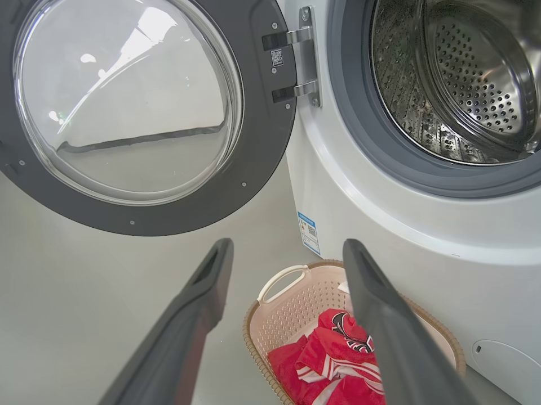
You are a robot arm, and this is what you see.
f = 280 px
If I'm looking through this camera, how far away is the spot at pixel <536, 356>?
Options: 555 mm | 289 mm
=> 289 mm
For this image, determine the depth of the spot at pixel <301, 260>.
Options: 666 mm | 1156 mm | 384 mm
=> 666 mm
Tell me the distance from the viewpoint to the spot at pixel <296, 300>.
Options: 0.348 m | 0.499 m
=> 0.499 m
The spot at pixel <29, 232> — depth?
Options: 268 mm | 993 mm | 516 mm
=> 993 mm
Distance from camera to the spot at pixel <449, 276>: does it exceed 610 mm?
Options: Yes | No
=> No
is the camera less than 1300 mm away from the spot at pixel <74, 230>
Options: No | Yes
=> Yes
